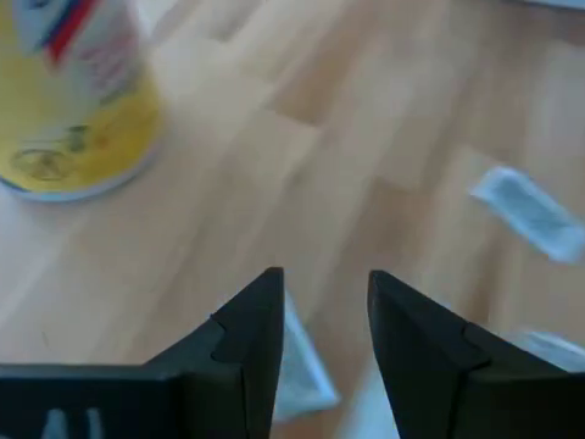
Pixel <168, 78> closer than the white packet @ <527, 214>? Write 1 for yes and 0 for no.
0
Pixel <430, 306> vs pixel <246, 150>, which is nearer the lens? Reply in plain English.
Of pixel <246, 150> and pixel <430, 306>, the one nearer the lens is pixel <430, 306>.
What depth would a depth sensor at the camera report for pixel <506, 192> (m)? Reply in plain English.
Along the camera's viewing axis, pixel <506, 192> is 0.239 meters out.
